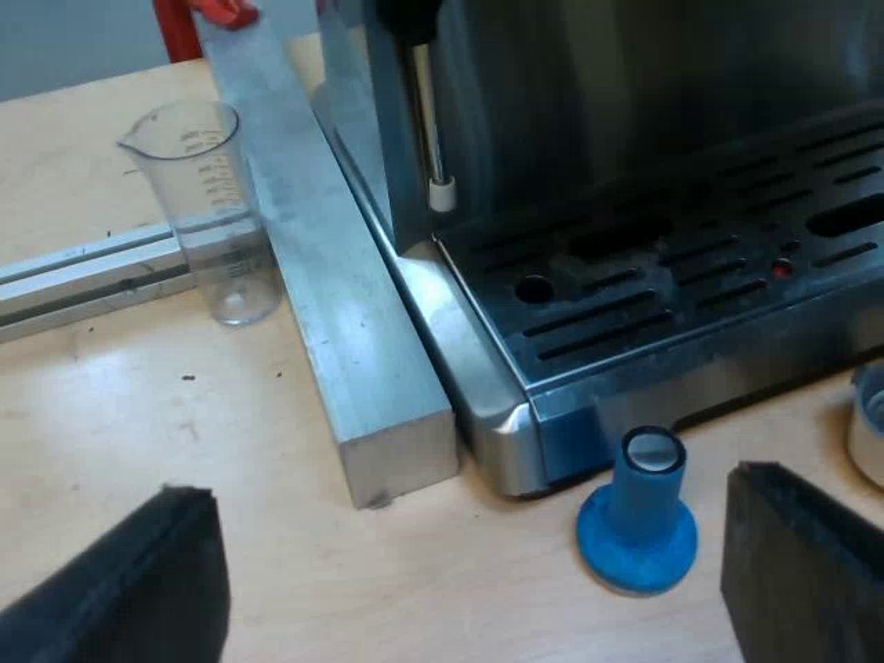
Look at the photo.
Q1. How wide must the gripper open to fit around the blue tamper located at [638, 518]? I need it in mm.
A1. 48 millimeters

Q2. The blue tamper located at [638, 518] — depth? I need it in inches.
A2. 12.9 inches

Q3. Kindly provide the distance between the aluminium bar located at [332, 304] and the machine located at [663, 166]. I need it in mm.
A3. 193 millimeters

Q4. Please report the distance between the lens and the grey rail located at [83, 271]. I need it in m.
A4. 0.469 meters

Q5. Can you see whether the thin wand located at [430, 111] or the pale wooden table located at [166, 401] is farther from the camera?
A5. the pale wooden table

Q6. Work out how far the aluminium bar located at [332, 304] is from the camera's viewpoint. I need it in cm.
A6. 40.6 centimeters

